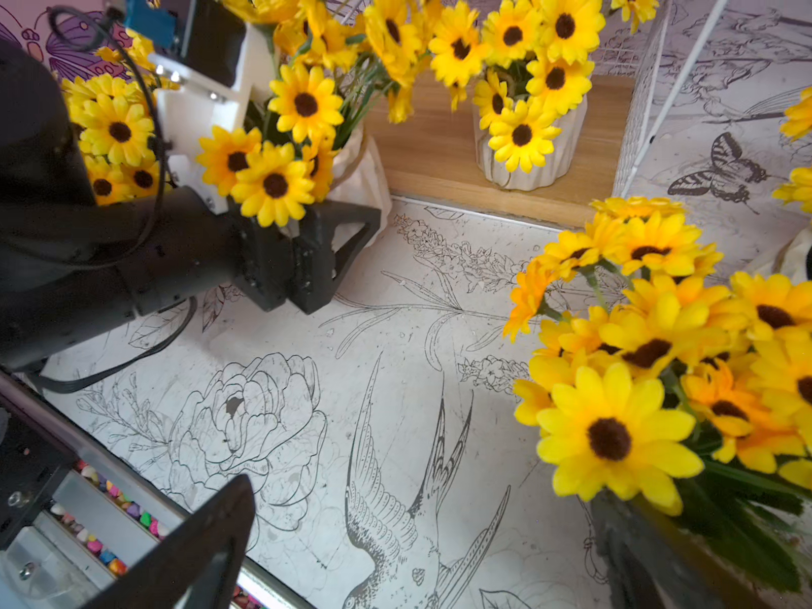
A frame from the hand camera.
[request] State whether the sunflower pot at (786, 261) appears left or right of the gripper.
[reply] right
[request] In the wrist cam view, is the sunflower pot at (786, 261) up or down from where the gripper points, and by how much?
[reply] up 22 millimeters
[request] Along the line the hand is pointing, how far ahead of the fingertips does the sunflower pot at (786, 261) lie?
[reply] ~113 millimeters
